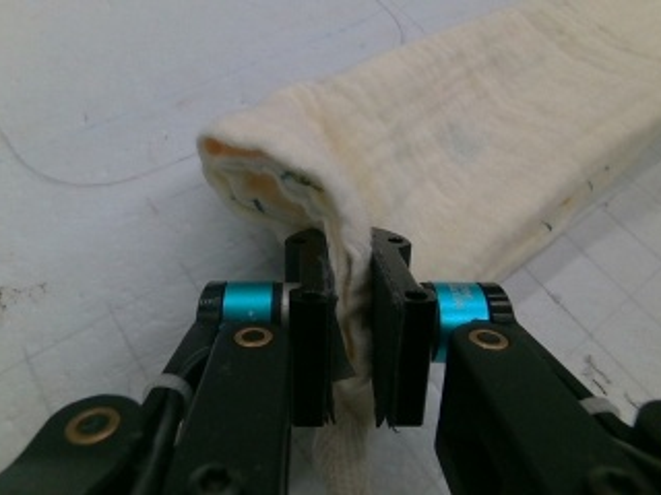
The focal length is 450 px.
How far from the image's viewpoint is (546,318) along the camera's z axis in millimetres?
123

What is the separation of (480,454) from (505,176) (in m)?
0.076

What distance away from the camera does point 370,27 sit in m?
0.173

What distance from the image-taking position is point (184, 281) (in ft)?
0.362

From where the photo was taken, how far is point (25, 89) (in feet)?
0.432

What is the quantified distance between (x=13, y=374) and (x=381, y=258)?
3.28 inches

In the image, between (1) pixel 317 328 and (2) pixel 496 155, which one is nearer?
(1) pixel 317 328

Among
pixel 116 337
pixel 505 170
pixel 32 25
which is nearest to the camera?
pixel 116 337

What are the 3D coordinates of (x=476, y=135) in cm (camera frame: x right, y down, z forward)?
(4.1, -3.2, 12.9)

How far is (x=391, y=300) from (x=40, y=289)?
84 mm

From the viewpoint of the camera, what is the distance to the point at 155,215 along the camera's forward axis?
0.388 feet

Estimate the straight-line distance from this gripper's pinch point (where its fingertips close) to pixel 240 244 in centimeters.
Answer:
2.6

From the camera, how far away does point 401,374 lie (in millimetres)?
76

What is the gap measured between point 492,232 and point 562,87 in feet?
0.224

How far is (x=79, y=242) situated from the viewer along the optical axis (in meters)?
0.111

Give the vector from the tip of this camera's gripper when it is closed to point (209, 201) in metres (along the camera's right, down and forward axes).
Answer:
(-0.035, -0.020, 0.009)

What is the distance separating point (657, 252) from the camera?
14.1 cm

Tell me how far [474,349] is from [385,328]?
0.018 m

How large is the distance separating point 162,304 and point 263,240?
0.030 metres

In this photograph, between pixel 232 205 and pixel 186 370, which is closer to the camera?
pixel 186 370

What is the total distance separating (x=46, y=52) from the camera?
0.461ft

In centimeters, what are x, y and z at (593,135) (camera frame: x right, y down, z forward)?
(8.0, -3.4, 14.2)

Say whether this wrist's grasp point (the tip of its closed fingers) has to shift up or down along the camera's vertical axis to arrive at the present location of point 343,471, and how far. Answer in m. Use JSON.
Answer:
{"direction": "down", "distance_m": 0.034}

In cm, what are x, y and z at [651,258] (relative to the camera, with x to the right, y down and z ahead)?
(9.5, 0.3, 13.9)

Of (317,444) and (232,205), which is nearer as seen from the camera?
(317,444)

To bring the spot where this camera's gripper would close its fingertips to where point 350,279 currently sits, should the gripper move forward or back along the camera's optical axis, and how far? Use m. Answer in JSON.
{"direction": "back", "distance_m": 0.024}

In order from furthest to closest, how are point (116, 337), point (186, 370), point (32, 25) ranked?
1. point (32, 25)
2. point (116, 337)
3. point (186, 370)
